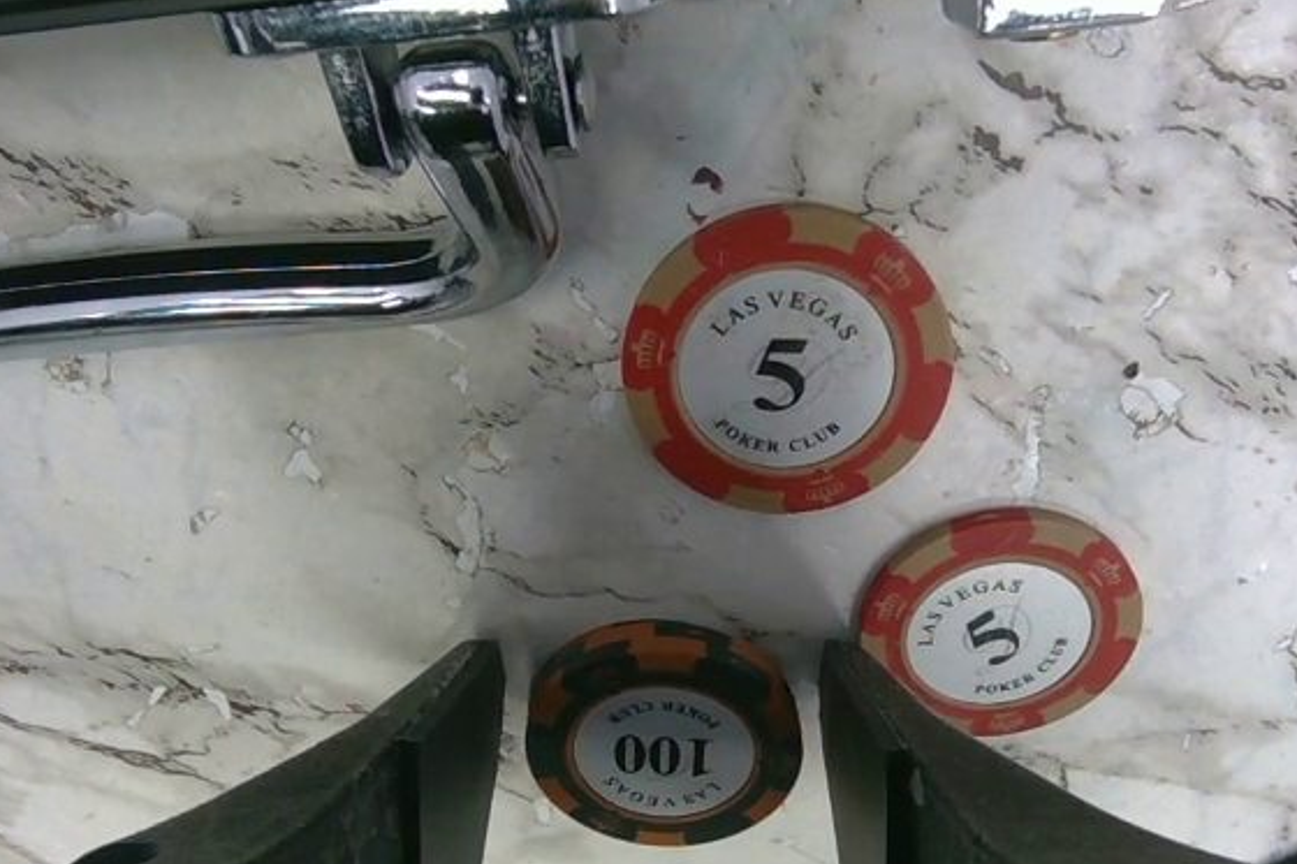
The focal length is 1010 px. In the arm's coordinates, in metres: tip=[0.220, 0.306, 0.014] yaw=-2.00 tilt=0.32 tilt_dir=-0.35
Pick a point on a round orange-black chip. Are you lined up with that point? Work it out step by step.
Round orange-black chip: pixel (663, 740)
Going straight down, the gripper lands at: (665, 663)
Offset right in the image ≈ 0.000 m
Offset up in the image ≈ -0.009 m
Image right, in the arm's axes = (cos(yaw), sin(yaw)) = (cos(-2.00), sin(-2.00)) = (-0.416, -0.909)
Image up, in the arm's axes = (-sin(yaw), cos(yaw)) = (0.909, -0.416)
Move = offset right × image right + offset up × image up = 0.000 × (-0.416, -0.909) + (-0.009) × (0.909, -0.416) = (-0.008, 0.004) m
Target = tip + move = (0.220, 0.306) + (-0.008, 0.004) = (0.212, 0.310) m
Length of the move = √((-0.008)² + 0.004²) = 0.009 m
Lined up (within 0.02 m)? 0.009 < 0.02, so yes
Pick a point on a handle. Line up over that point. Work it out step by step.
Handle: pixel (431, 276)
Going straight down, the gripper lands at: (665, 663)
Offset right in the image ≈ -0.022 m
Offset up in the image ≈ 0.062 m
Image right, in the arm's axes = (cos(yaw), sin(yaw)) = (cos(-2.00), sin(-2.00)) = (-0.416, -0.909)
Image up, in the arm's axes = (-sin(yaw), cos(yaw)) = (0.909, -0.416)
Move = offset right × image right + offset up × image up = -0.022 × (-0.416, -0.909) + 0.062 × (0.909, -0.416) = (0.066, -0.006) m
Target = tip + move = (0.220, 0.306) + (0.066, -0.006) = (0.286, 0.300) m
Length of the move = √(0.066² + (-0.006)²) = 0.066 m
Lined up before the move (within 0.02 m)? 0.066 ≥ 0.02, so no
